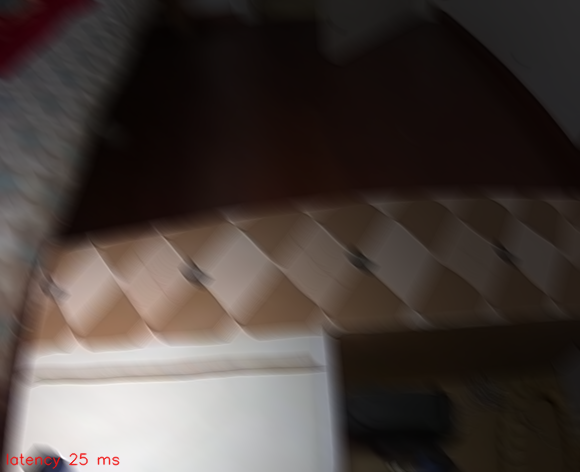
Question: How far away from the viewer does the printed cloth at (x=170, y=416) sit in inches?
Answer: 9.2

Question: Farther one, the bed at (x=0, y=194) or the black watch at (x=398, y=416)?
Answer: bed

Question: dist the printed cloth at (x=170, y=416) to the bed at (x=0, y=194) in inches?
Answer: 13.2

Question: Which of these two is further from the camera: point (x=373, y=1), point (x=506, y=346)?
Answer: point (x=373, y=1)

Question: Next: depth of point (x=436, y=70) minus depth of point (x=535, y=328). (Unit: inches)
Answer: 50.0

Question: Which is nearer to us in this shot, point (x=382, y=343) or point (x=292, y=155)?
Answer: point (x=382, y=343)

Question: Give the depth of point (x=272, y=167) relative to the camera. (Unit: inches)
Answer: 42.9

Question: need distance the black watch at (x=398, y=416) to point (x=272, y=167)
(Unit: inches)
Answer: 37.4

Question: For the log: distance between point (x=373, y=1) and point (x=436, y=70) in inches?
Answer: 15.5

